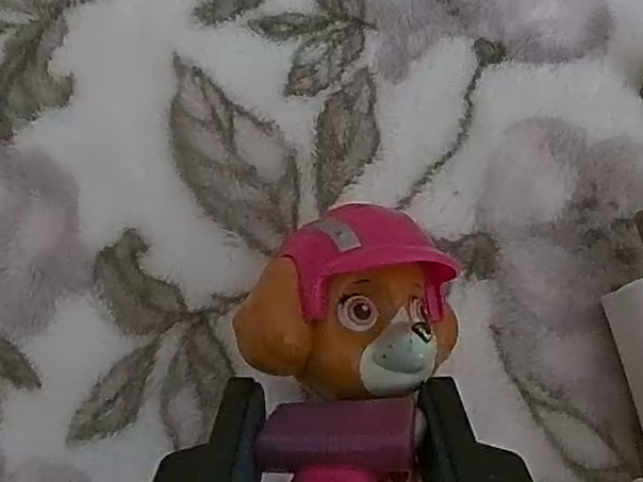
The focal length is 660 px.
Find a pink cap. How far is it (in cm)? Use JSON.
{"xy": [357, 235], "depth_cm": 11.8}
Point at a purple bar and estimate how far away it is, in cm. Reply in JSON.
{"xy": [368, 432], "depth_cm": 9.9}
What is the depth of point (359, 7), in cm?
17.0
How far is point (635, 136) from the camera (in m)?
0.162
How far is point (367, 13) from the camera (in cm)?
16.9
